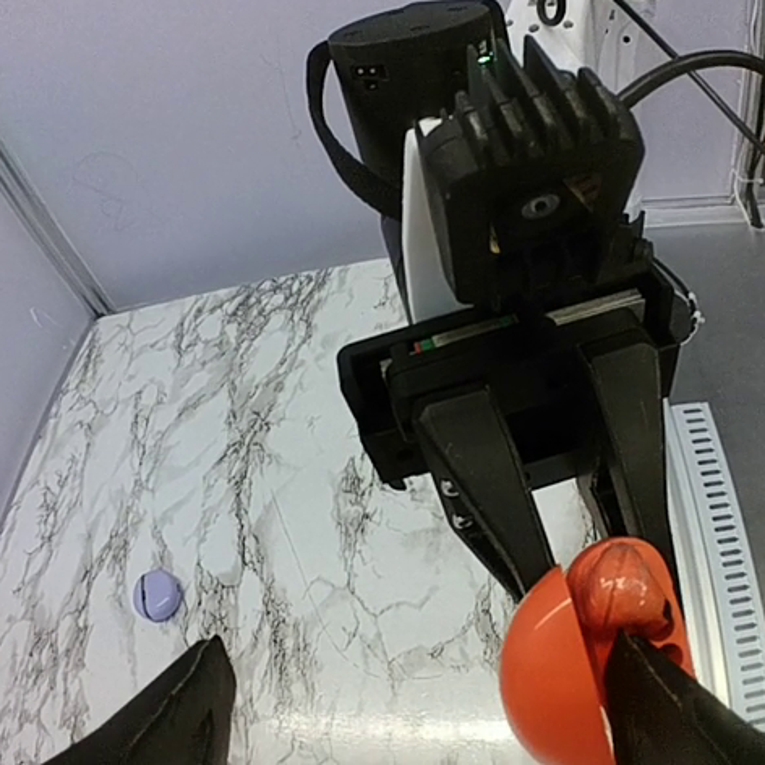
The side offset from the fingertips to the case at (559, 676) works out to 2.4 cm to the right.
